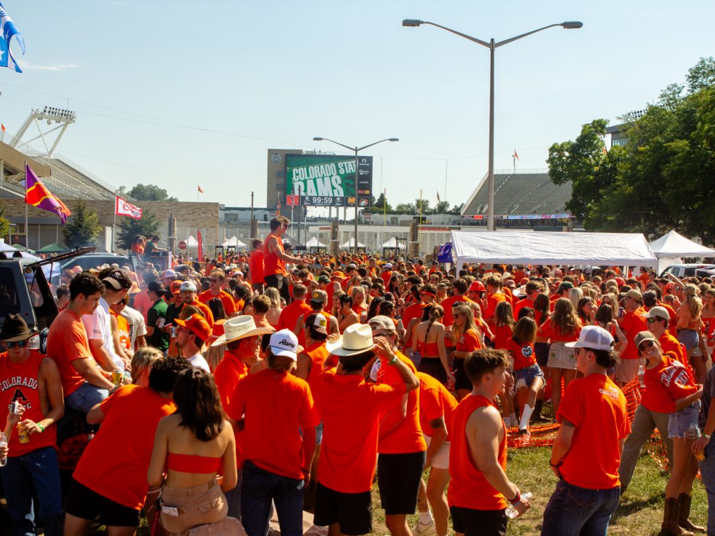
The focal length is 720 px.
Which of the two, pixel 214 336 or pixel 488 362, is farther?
pixel 214 336

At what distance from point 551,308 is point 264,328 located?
8.01 meters

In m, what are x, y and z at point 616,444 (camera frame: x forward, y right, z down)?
(4.38, 1.57, 1.07)

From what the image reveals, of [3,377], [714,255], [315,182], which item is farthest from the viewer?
[315,182]

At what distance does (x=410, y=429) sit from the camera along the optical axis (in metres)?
5.00

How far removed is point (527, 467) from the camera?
775 cm

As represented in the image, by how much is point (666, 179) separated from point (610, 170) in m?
16.7

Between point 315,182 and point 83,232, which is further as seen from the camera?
point 315,182

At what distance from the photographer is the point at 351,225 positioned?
249 feet

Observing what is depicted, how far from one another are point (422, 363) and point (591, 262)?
31.8ft

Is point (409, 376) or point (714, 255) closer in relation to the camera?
point (409, 376)

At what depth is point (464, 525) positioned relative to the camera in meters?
4.29

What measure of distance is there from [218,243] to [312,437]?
57064 mm

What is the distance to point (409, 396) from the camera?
4.98m

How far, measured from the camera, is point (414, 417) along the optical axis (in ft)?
16.5

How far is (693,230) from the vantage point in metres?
40.9

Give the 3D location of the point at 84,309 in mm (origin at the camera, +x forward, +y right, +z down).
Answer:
(5204, -1972, 303)

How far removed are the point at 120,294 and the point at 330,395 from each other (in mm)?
2823

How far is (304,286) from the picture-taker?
8.68m

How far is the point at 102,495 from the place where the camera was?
419 centimetres

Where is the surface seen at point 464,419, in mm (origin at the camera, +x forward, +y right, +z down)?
(4221, 627, 888)

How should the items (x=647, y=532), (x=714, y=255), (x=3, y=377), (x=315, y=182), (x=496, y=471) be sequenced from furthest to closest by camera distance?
(x=315, y=182) → (x=714, y=255) → (x=647, y=532) → (x=3, y=377) → (x=496, y=471)

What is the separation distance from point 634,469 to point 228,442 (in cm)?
512
